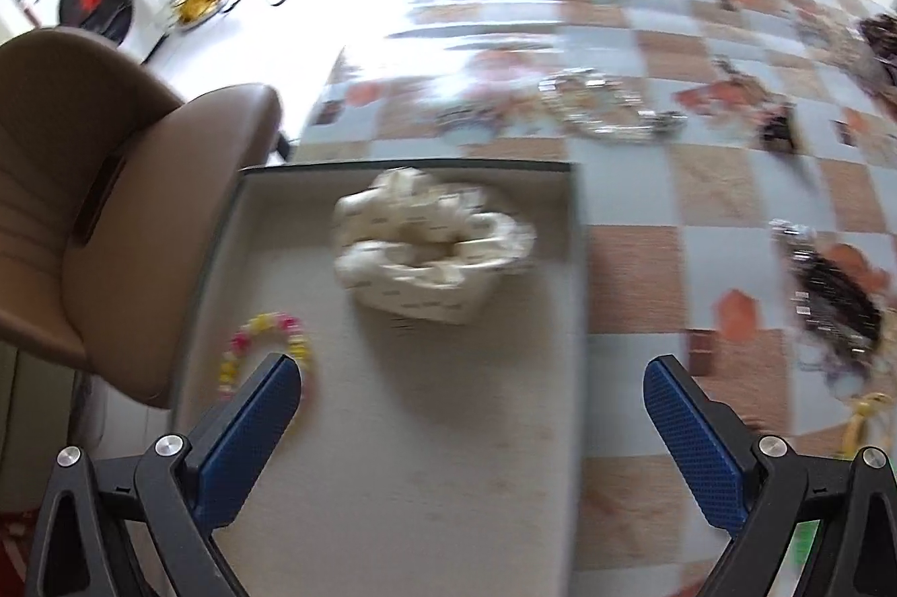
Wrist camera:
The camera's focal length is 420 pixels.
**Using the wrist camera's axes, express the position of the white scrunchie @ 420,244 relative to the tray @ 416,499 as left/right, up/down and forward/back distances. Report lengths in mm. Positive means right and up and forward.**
(1, 123, 32)

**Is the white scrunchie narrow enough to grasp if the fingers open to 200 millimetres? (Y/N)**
Y

